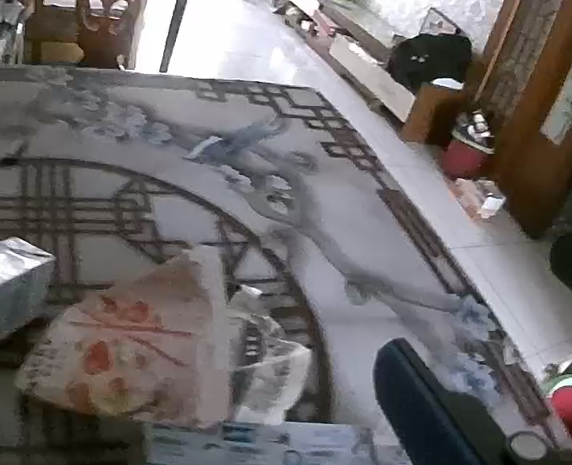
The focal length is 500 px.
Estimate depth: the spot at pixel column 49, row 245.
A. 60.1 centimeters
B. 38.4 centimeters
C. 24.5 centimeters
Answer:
B. 38.4 centimeters
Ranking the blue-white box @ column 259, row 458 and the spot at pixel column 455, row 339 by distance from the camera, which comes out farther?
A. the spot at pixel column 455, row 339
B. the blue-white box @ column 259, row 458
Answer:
A. the spot at pixel column 455, row 339
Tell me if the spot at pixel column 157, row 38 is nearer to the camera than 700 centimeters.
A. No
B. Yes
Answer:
B. Yes
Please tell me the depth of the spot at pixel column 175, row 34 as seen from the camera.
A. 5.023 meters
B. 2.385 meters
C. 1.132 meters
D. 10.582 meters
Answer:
C. 1.132 meters
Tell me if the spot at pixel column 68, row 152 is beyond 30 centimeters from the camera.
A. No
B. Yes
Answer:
B. Yes
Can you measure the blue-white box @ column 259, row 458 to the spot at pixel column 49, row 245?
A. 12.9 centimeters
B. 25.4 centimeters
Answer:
B. 25.4 centimeters
